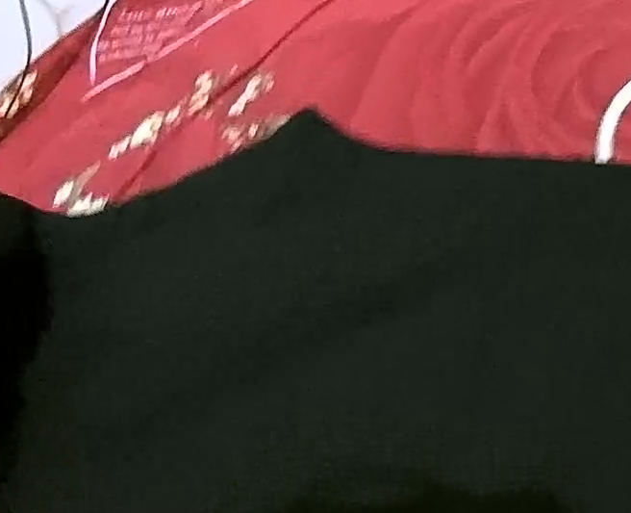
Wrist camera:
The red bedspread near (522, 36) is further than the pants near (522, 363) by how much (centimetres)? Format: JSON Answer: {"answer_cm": 10.9}
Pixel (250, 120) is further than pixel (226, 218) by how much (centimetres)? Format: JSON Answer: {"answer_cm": 5.7}
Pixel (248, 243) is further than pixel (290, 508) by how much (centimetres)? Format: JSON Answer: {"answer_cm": 9.0}
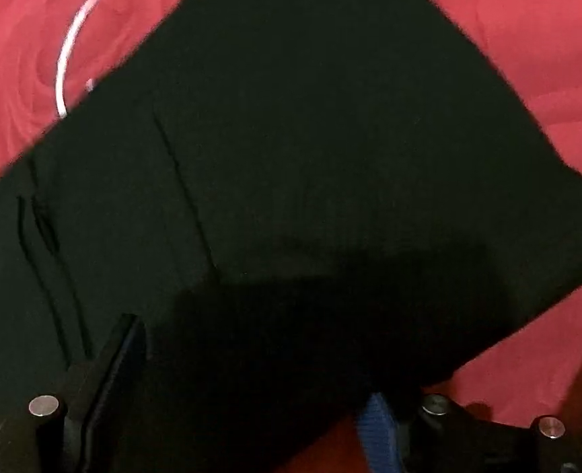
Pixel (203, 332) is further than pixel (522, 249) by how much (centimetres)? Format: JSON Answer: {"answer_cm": 3.4}
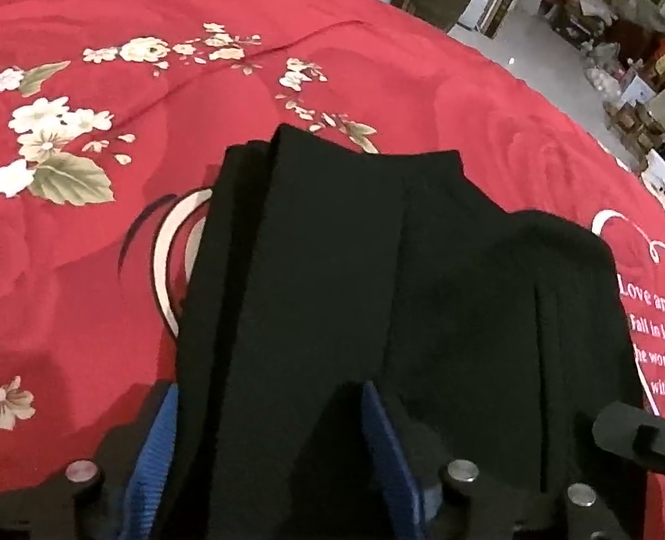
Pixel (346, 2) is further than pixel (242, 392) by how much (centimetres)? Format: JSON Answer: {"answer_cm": 27.1}
